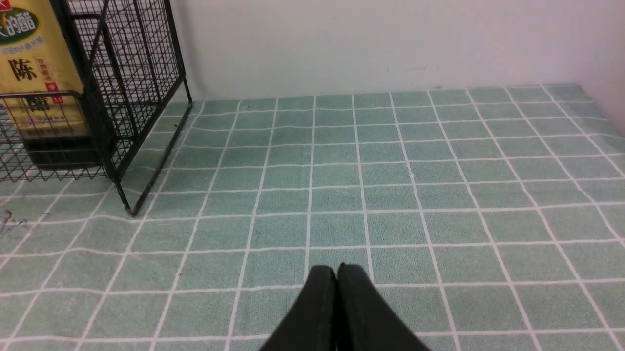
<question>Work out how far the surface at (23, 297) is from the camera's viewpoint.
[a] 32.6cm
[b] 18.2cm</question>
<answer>[a] 32.6cm</answer>
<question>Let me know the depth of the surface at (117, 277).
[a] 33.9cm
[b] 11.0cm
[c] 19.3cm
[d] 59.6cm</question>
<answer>[a] 33.9cm</answer>
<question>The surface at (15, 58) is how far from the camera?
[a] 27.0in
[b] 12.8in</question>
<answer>[b] 12.8in</answer>
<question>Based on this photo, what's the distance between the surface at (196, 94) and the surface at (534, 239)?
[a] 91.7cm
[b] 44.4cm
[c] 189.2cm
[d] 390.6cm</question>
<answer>[b] 44.4cm</answer>
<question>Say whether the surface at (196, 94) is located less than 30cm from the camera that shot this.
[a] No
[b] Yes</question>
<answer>[a] No</answer>
